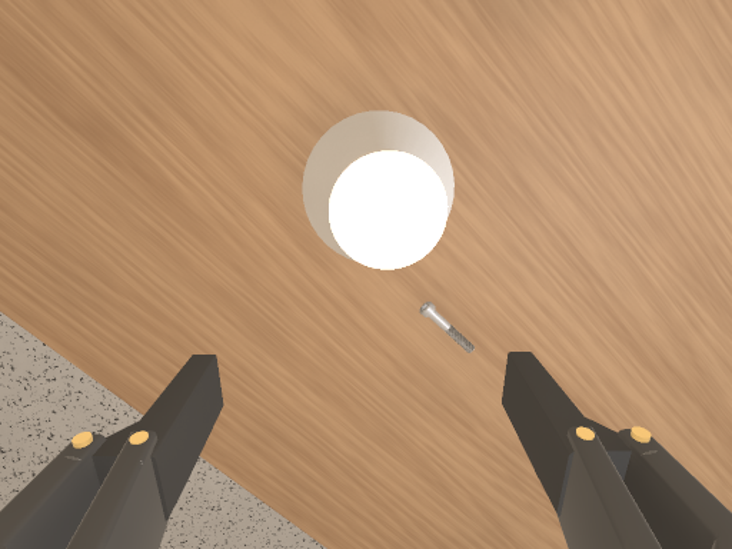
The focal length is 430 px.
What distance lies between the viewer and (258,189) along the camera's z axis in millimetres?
237

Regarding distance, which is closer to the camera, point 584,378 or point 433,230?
point 433,230

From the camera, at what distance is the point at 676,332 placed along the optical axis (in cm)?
27.3

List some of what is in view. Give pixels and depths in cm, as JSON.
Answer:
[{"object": "bolt", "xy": [445, 326], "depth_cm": 25.8}, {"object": "bottle", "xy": [379, 189], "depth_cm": 10.5}]

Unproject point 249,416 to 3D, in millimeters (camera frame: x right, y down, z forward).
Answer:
(-78, 95, 283)

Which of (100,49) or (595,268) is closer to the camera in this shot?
(100,49)

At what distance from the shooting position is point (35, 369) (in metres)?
1.029

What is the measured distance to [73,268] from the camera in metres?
0.248

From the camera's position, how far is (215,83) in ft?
0.721

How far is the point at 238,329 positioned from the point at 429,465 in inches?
6.45

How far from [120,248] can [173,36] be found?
0.386ft

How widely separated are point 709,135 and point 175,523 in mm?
1429

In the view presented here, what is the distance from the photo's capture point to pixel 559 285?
26.0 centimetres

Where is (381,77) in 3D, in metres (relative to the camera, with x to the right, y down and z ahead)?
(0.008, -0.102, 0.221)

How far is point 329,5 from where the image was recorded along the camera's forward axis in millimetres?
210

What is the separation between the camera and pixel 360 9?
0.211m

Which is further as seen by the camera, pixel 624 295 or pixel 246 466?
pixel 246 466

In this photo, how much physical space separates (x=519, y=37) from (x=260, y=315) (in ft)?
0.685
